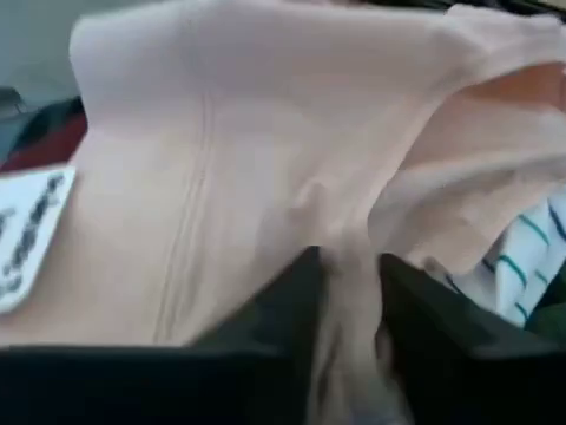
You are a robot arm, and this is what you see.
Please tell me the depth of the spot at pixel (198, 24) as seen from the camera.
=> 10.8 cm
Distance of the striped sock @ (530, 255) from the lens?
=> 11.6 cm
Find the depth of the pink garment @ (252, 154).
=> 11.0 cm
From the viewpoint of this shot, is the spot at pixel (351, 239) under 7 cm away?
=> Nope
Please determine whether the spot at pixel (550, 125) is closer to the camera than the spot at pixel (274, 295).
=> Nope
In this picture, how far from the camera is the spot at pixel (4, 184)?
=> 10.4 cm
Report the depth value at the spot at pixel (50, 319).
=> 8.8 cm
